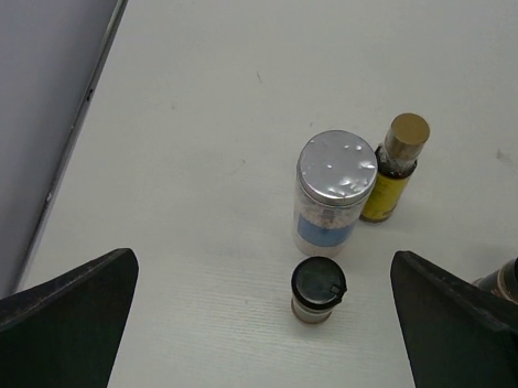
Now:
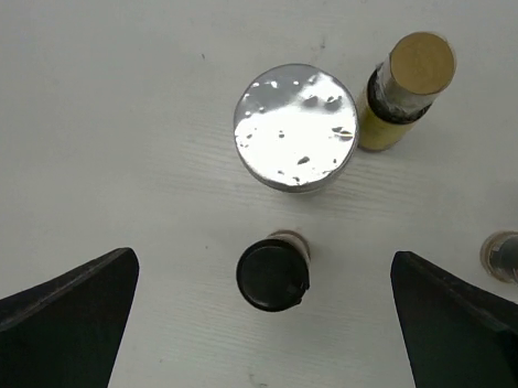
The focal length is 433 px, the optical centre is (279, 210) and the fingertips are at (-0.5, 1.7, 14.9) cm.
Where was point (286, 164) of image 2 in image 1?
[332, 185]
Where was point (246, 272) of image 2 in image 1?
[299, 278]
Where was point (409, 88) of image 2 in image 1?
[405, 141]
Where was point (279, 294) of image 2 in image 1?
[326, 293]
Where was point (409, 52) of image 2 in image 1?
[402, 122]
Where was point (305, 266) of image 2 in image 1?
[342, 273]
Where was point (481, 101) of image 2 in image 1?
[448, 189]
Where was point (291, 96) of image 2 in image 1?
[335, 146]
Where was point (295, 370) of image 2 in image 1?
out of view
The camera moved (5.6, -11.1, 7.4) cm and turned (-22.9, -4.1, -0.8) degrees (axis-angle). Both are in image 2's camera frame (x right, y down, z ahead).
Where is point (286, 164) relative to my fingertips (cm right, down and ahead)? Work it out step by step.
Same point in image 1: (332, 185)
Lens distortion: small
Without the rotation = (332, 185) rotated by (22.9, 4.1, 0.8) degrees = (374, -4)
Disparity in y = -4 - 164 = -168 px
Pixels from centre = -4 - 210 = -214 px
Depth = (focal length * move down - pixels from centre * move ahead) / disparity = (433 * (-11.1) - (-214) * 7.4) / (-168) = (-4806.3 - (-1583.6)) / (-168) = -3222.7 / (-168) = 19.2 cm
Right of the camera = (x - centre x) * depth / focal length = (286 - 279) * 19.2 / 433 = 0.3 cm
Down from the camera = (y - centre y) * depth / focal length = (164 - 210) * 19.2 / 433 = -2.0 cm
From the fingertips = (right, down, depth) - fingertips = (0.3, -2.0, 19.2) - (-0.5, 1.7, 14.9) = (0.8, -3.7, 4.3) cm
Is that point where the fingertips would close? no
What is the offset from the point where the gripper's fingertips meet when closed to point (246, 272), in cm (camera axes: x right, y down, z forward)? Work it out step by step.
Same point in image 1: (299, 278)
Lens distortion: small
Without the rotation = (299, 278) rotated by (22.9, 4.1, 0.8) degrees = (332, 103)
Disparity in y = 103 - 272 = -169 px
Pixels from centre = 103 - 210 = -107 px
Depth = (focal length * move down - pixels from centre * move ahead) / disparity = (433 * (-11.1) - (-107) * 7.4) / (-169) = (-4806.3 - (-791.8)) / (-169) = -4014.5 / (-169) = 23.8 cm
Right of the camera = (x - centre x) * depth / focal length = (246 - 279) * 23.8 / 433 = -1.8 cm
Down from the camera = (y - centre y) * depth / focal length = (272 - 210) * 23.8 / 433 = 3.4 cm
From the fingertips = (right, down, depth) - fingertips = (-1.8, 3.4, 23.8) - (-0.5, 1.7, 14.9) = (-1.3, 1.7, 8.9) cm
Is that point where the fingertips would close? no
